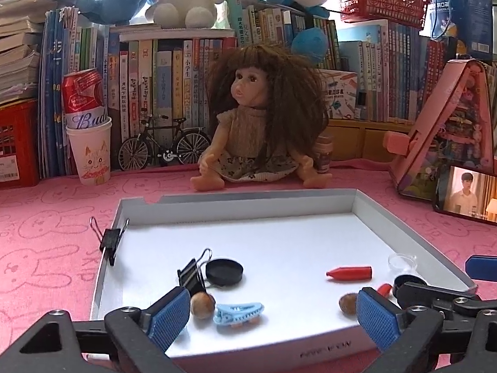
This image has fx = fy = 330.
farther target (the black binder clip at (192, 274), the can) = can
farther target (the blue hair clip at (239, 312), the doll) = doll
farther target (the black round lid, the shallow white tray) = shallow white tray
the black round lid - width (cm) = 3.3
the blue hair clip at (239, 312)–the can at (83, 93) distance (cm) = 38.8
